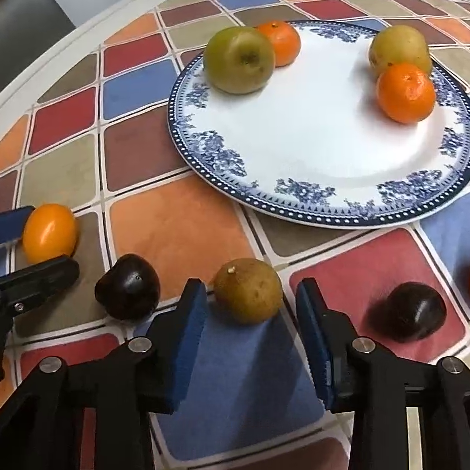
Operator: Before I do anything, I need to know how wide the brownish fruit at pixel (x=249, y=290) is. Answer in cm.
Robot: 2.4
Operator: Who is nearer to the camera, the blue-rimmed plate at pixel (x=316, y=204) or the yellow pear at pixel (x=399, y=49)?
Robot: blue-rimmed plate
Operator: Compare the depth of the green apple at pixel (x=240, y=65) and the brownish fruit at pixel (x=249, y=290). Which is farther?
Robot: green apple
